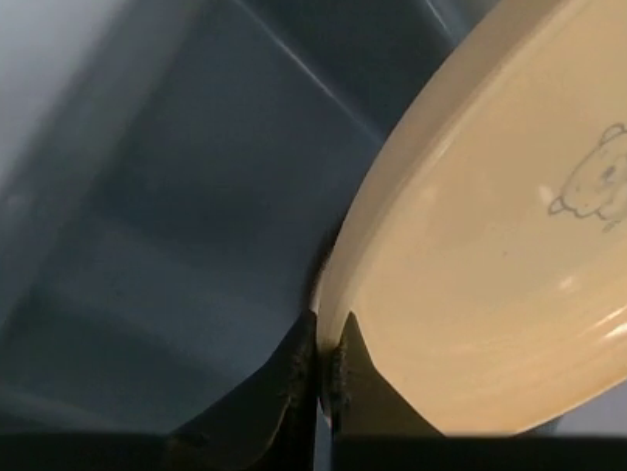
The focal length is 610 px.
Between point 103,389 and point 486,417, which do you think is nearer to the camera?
point 486,417

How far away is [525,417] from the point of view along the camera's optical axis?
217 millimetres

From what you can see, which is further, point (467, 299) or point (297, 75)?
point (297, 75)

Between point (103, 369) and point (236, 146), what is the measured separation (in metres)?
0.185

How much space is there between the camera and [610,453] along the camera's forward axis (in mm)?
32

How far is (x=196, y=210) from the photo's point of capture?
45.2cm

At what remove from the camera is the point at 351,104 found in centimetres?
50.8

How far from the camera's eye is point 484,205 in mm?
149

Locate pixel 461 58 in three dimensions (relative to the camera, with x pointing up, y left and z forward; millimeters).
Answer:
(30, -25, 103)

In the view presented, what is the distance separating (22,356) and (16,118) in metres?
0.148

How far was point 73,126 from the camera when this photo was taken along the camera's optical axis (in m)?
0.252

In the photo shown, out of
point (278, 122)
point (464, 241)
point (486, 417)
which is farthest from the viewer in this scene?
point (278, 122)

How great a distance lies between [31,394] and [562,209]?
363mm

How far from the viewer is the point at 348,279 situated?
0.390 feet

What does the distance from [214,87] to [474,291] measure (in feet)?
1.036

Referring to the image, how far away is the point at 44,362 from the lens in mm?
404

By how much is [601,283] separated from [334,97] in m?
0.339

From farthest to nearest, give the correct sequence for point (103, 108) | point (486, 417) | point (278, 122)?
point (278, 122), point (103, 108), point (486, 417)

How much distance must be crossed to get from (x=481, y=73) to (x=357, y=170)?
44.5cm

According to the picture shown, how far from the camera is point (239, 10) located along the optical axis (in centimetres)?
43.8

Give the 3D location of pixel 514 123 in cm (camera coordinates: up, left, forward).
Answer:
(2.5, -4.5, 13.3)

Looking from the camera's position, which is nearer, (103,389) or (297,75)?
(103,389)

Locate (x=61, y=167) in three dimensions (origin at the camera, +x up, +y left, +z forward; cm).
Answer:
(2.7, 10.0, 25.0)
